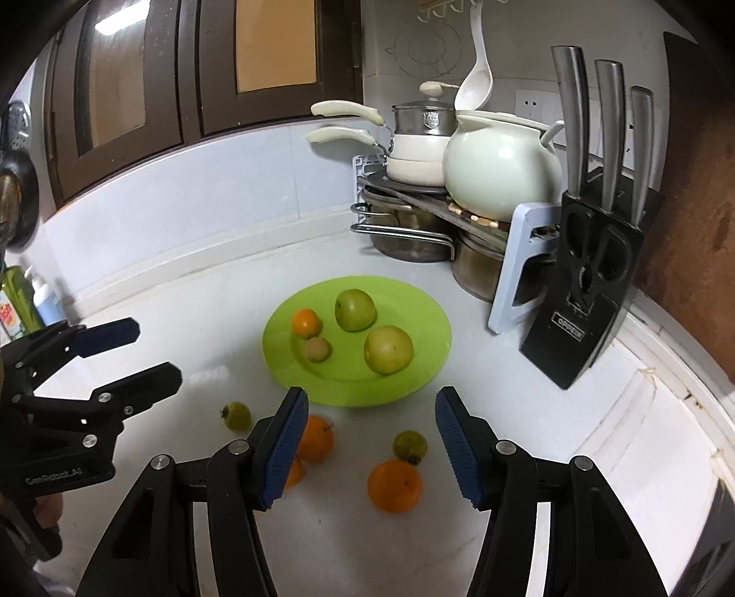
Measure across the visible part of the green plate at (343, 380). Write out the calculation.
Real size ~ 21.6 cm
Opposite edges: (262, 341), (450, 341)
Size in pixels = 450 - 262 = 188 px
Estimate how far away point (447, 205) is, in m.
0.360
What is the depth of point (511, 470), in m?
0.064
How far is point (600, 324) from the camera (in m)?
0.212
